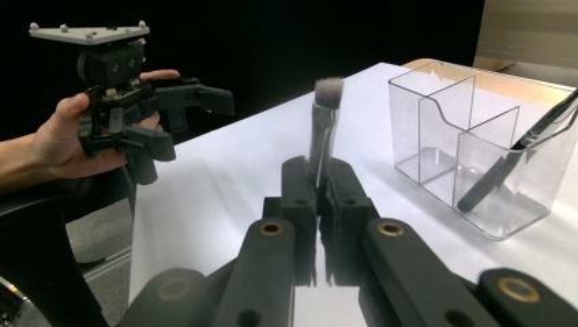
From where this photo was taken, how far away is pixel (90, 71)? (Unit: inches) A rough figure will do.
10 in
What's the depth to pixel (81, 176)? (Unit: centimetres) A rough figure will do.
31 cm
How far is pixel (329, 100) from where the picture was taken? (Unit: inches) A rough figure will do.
3 in
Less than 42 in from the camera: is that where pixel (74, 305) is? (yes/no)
yes
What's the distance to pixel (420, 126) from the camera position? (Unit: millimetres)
253 mm
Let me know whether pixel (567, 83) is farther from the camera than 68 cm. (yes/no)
yes
